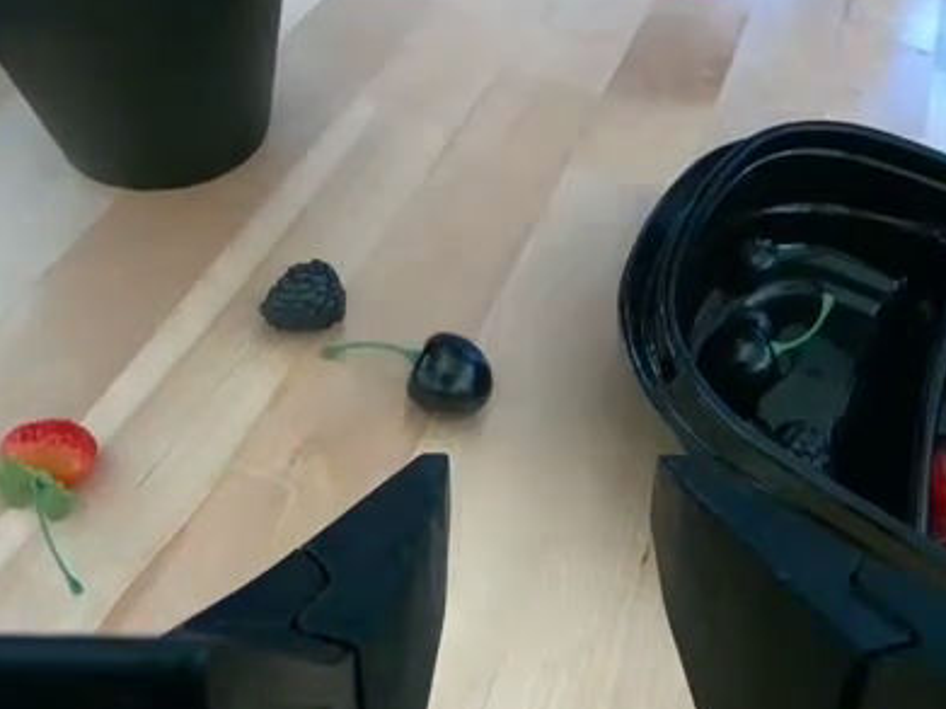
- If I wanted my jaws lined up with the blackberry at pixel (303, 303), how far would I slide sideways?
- Left: 6.3 centimetres.
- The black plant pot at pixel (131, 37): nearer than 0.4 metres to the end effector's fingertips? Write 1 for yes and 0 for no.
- 1
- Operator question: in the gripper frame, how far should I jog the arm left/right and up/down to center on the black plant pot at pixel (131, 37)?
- Left: 10.7 centimetres, up: 6.5 centimetres.
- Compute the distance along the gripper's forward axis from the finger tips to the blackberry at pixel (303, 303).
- About 14.2 centimetres.
